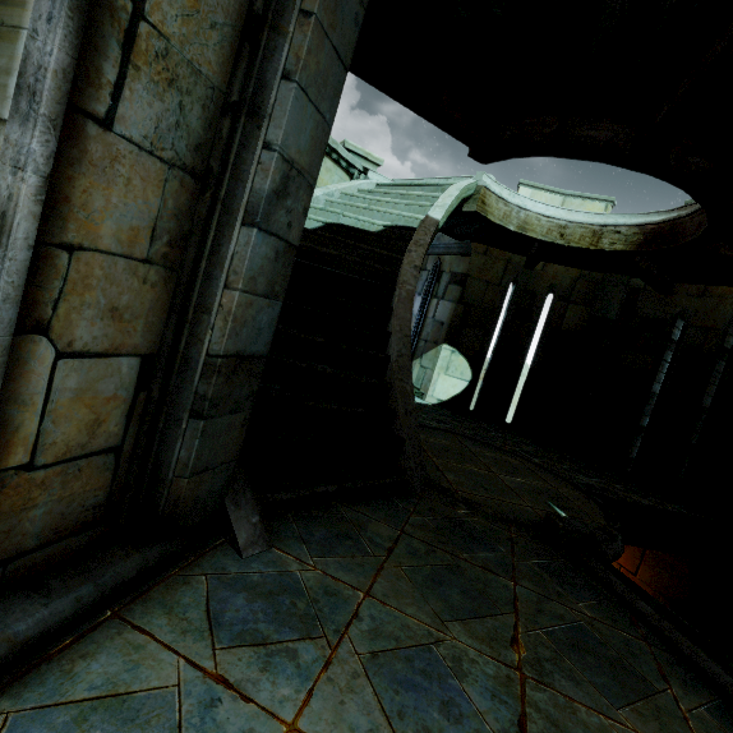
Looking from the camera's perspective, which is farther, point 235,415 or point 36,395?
point 235,415

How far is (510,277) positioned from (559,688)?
352 inches

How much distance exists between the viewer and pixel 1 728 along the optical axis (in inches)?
55.6

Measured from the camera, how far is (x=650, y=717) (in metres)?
2.24

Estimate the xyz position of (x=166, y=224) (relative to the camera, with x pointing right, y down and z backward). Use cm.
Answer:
(-90, -65, -187)

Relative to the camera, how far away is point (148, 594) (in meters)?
2.10

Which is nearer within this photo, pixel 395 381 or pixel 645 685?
pixel 645 685

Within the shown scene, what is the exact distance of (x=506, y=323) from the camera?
9954 millimetres

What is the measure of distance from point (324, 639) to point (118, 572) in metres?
1.05

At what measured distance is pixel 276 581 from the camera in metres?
2.45

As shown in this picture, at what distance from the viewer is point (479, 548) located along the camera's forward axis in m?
3.56

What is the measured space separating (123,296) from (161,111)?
0.78 meters

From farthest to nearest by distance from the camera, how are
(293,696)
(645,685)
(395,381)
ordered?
(395,381), (645,685), (293,696)

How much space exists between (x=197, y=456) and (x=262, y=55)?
2.10 metres

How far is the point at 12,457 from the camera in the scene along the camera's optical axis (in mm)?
1594

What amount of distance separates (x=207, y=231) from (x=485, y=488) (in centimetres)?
444

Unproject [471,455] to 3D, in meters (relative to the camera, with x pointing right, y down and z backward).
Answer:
(1.70, 1.41, -6.55)

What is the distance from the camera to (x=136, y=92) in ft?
5.07

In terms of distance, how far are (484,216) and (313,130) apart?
17.3 ft

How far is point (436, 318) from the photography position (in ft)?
34.9

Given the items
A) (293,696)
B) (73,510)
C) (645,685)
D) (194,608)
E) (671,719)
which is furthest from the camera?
(645,685)

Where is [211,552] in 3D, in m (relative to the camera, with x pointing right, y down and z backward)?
(-0.93, 1.11, -2.53)

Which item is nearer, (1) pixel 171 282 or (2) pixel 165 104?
(2) pixel 165 104
